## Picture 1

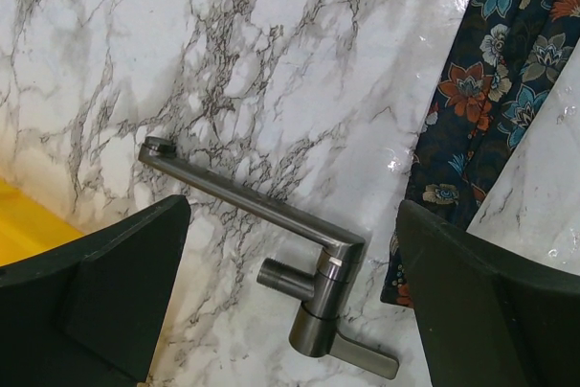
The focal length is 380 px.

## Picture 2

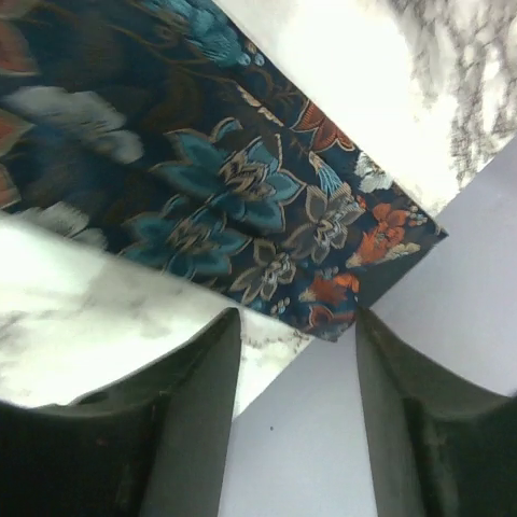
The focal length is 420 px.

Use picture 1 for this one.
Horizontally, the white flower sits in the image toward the right.
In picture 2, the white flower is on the left.
